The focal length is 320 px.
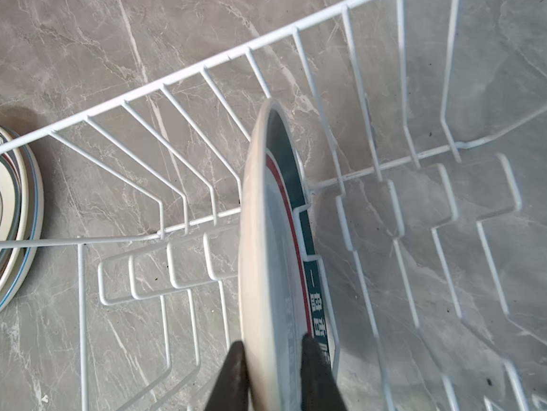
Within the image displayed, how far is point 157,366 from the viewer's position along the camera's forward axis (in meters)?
0.280

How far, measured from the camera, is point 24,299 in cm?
33.0

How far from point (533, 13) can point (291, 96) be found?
0.187m

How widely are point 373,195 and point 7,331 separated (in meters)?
0.372

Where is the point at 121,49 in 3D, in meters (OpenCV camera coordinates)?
(-0.162, -0.157, 0.329)

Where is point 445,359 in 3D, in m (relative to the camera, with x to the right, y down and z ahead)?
(0.113, 0.093, 0.219)

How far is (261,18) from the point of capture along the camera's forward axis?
28.4 cm

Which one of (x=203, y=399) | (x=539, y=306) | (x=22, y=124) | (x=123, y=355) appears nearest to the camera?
(x=539, y=306)

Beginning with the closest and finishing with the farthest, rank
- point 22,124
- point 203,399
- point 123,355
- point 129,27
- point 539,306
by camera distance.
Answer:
point 539,306, point 203,399, point 123,355, point 129,27, point 22,124

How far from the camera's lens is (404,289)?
0.753ft

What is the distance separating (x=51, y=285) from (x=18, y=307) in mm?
44

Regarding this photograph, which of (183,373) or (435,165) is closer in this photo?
(435,165)

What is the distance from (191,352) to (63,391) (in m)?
0.133

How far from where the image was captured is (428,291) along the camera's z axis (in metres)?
0.225

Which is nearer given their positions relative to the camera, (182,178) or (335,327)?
(335,327)

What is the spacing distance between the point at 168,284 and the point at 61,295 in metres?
0.118

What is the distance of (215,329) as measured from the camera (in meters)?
0.268

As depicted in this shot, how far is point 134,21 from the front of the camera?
328 mm

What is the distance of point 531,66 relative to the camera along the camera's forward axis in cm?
21.7

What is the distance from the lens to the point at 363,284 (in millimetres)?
237

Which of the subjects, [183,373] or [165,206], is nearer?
[183,373]

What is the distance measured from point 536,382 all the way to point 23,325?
1.390 ft

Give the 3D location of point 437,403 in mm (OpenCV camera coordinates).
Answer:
(106, 118, 218)
